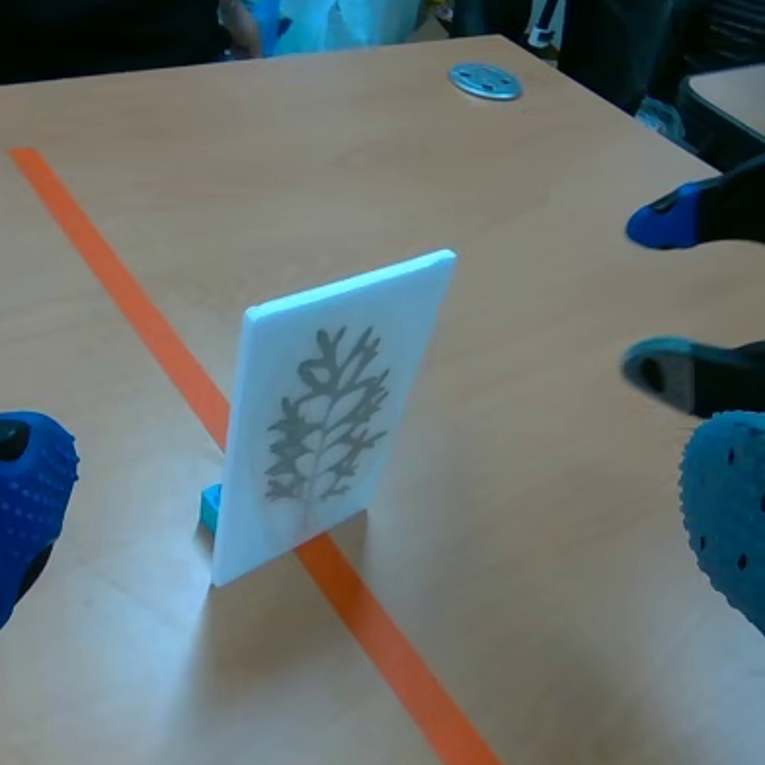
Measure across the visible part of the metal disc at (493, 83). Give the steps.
True size: about 7.2 cm
Edge pixels: (450, 69), (521, 93)
Size in pixels = sqrt((521 - 450)^2 + (93 - 69)^2) = 75 px
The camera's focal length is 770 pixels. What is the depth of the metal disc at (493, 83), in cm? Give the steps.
Depth = focal length * true size / size in pixels = 770 * 7.2 / 75 = 73.9 cm
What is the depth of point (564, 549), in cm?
38.0
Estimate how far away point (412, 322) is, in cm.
28.7
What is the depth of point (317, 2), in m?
1.78
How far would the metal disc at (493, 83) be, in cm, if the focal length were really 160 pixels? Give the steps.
Depth = focal length * true size / size in pixels = 160 * 7.2 / 75 = 15.4 cm
